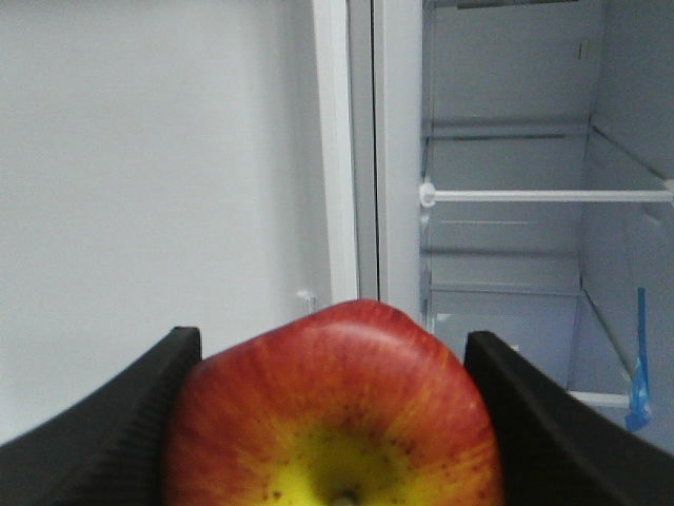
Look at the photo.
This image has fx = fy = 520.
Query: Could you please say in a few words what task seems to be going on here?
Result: Carrying a held fruit near an open cabinet-like unit.
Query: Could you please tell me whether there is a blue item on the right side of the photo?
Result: Yes, there is a slim blue item on the right side.
Query: What's the camera's distance to the apple seen at [332, 423], in centimeters?
Result: ~8.7 cm
Query: Which one is less deep in the scene, point [666, 166] or the white frame strip seen at [336, 158]?
Result: the white frame strip seen at [336, 158]
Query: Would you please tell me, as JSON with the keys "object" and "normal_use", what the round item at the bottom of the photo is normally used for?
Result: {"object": "apple", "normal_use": "eating as a fruit"}
